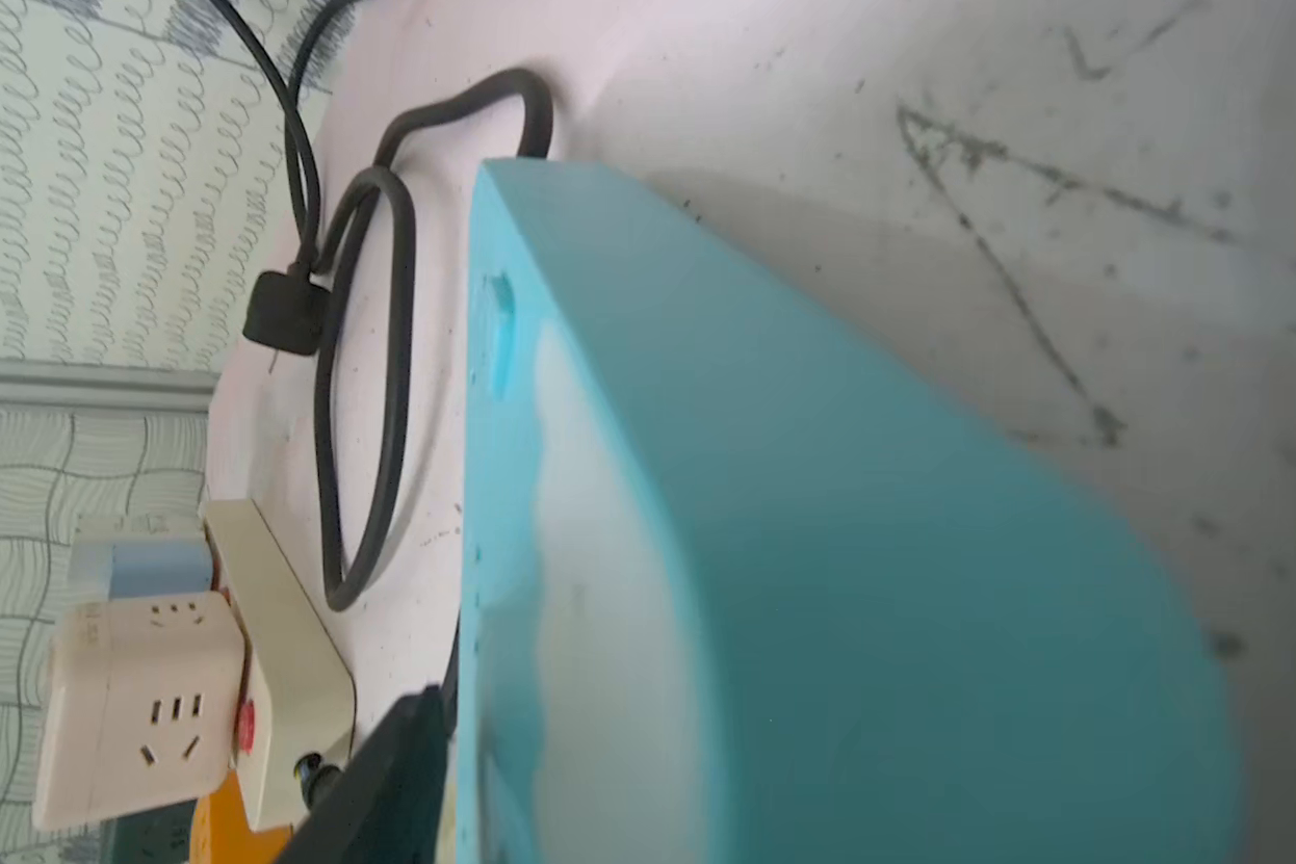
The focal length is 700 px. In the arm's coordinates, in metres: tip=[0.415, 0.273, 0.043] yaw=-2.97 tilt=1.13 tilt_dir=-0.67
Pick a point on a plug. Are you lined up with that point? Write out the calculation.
Plug: pixel (146, 665)
Spot straight below the gripper: (760, 704)
Error right in the image ≈ -0.235 m
Error up in the image ≈ -0.019 m (measured in the arm's xy plane; from this camera angle, the point appears above the landing spot)
Image right, in the arm's axes = (cos(yaw), sin(yaw)) = (cos(-2.97), sin(-2.97)) = (-0.985, -0.171)
Image up, in the arm's axes = (-sin(yaw), cos(yaw)) = (0.171, -0.985)
Move = error right * image right + error up * image up = -0.235 * (-0.985, -0.171) + (-0.019) * (0.171, -0.985) = (0.228, 0.059) m
Target = tip + move = (0.415, 0.273) + (0.228, 0.059) = (0.643, 0.332) m
Length of the move = sqrt(0.228^2 + 0.059^2) = 0.236 m
Lined up (within 0.02 m)? 0.236 >= 0.02, so no
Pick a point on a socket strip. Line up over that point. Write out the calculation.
Socket strip: pixel (299, 704)
Spot straight below the gripper: (760, 704)
Error right in the image ≈ -0.203 m
Error up in the image ≈ -0.031 m
Image right, in the arm's axes = (cos(yaw), sin(yaw)) = (cos(-2.97), sin(-2.97)) = (-0.985, -0.171)
Image up, in the arm's axes = (-sin(yaw), cos(yaw)) = (0.171, -0.985)
Move = error right * image right + error up * image up = -0.203 * (-0.985, -0.171) + (-0.031) * (0.171, -0.985) = (0.195, 0.065) m
Target = tip + move = (0.415, 0.273) + (0.195, 0.065) = (0.610, 0.338) m
Length of the move = sqrt(0.195^2 + 0.065^2) = 0.206 m
Lined up to begin with (within 0.02 m)? 0.206 >= 0.02, so no
